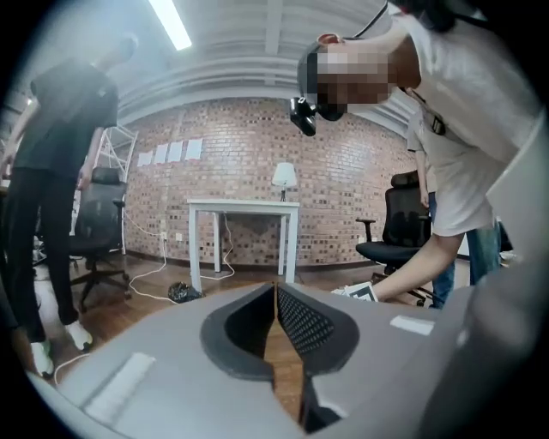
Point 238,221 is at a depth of 1.45 m.
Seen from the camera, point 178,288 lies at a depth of 0.78 m.
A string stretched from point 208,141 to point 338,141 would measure 1.74 m.
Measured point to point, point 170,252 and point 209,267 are 0.59 m apart.
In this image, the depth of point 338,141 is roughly 1.52 m.
